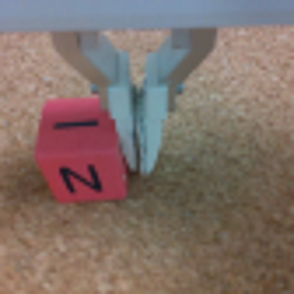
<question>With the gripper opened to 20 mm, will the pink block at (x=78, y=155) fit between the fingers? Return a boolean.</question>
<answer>false</answer>
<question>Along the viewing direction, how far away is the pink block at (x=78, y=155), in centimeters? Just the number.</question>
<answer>14</answer>
